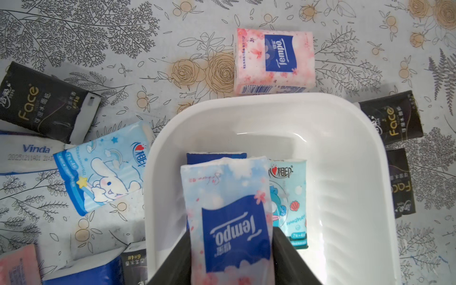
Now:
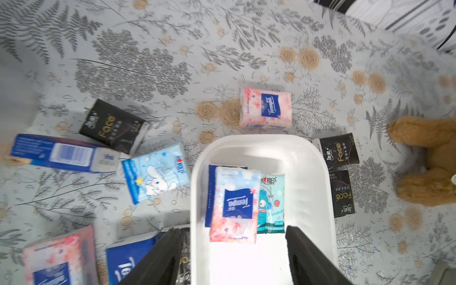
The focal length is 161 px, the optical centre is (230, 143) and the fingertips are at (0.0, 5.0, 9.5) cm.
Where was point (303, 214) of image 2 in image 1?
[335, 218]
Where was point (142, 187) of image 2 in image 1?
[87, 191]
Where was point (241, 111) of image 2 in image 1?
[235, 68]
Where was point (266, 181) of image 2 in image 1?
[277, 173]
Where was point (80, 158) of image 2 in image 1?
out of view
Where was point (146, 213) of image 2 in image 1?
[108, 223]
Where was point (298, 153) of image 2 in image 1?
[328, 124]
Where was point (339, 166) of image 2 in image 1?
[390, 143]
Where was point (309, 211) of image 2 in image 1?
[346, 215]
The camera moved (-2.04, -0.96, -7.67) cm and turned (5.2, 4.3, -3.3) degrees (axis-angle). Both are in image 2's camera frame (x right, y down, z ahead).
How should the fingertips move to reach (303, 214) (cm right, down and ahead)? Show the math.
In image 1: (335, 218)
Lens distortion: small
Corrected for the turn = (335, 218) rotated by (-5.2, -4.3, 3.3) degrees = (318, 238)
Parallax in y = 238 - 214 = 24 px
Pixels from centre = 238 - 143 = 95 px
Depth = (focal length * move down - pixels from centre * move ahead) / parallax = (161 * (-0.96) - 95 * (-7.67)) / 24 = (-154.56 - (-728.65)) / 24 = 574.09 / 24 = 23.9 cm
Right of the camera ~ 10.9 cm
Down from the camera ~ 10.0 cm
From the fingertips = (right, down, depth) - fingertips = (10.9, 10.0, 23.9) - (0.0, 5.0, 9.5) = (10.9, 5.0, 14.4) cm
If I closed now, would that point be between the fingertips? no
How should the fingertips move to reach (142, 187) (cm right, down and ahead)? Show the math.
In image 1: (87, 191)
Lens distortion: small
Corrected for the turn = (87, 191) rotated by (-5.2, -4.3, 3.3) degrees = (55, 202)
Parallax in x = 55 - 142 = -87 px
Pixels from centre = 55 - 230 = -175 px
Depth = (focal length * move right - pixels from centre * move ahead) / parallax = (161 * (-2.04) - (-175) * (-7.67)) / (-87) = (-328.44 - 1342.25) / (-87) = -1670.69 / (-87) = 19.2 cm
Right of the camera ~ -10.6 cm
Down from the camera ~ 5.0 cm
From the fingertips = (right, down, depth) - fingertips = (-10.6, 5.0, 19.2) - (0.0, 5.0, 9.5) = (-10.6, 0.0, 9.7) cm
If I closed now, would that point be between the fingertips? no
